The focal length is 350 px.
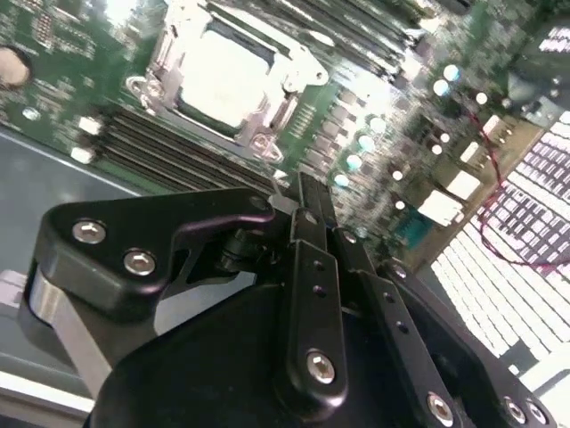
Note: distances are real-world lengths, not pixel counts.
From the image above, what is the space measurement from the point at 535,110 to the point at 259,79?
6.14 inches

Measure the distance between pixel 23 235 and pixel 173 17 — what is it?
137 millimetres

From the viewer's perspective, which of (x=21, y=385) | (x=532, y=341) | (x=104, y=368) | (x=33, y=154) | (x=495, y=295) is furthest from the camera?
(x=33, y=154)

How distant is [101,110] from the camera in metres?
0.210

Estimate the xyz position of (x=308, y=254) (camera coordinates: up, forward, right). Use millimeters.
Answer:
(-11, 96, 7)

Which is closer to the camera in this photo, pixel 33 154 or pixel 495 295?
pixel 495 295

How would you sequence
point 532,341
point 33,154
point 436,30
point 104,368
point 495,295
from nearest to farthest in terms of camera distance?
point 104,368, point 532,341, point 495,295, point 436,30, point 33,154

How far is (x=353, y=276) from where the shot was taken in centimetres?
10.3

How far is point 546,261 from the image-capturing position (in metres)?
0.157

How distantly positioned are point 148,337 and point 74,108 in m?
0.205

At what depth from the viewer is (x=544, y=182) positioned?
17.5 centimetres

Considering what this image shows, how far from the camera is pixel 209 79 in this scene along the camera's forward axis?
0.204 meters

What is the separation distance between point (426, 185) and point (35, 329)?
213mm

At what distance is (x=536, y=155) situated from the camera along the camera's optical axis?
0.615ft

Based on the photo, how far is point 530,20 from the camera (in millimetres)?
197

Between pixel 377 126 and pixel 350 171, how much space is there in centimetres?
3.4

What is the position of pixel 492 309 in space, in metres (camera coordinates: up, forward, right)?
(-0.048, 0.173, 0.103)

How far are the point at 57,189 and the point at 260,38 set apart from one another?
0.147 metres

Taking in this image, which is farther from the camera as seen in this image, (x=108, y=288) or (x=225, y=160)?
(x=225, y=160)

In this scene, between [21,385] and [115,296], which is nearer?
[115,296]

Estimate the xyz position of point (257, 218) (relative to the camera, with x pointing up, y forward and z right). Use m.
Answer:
(-0.002, 0.106, -0.008)

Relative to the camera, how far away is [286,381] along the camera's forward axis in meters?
0.060

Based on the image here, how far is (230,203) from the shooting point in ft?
0.341
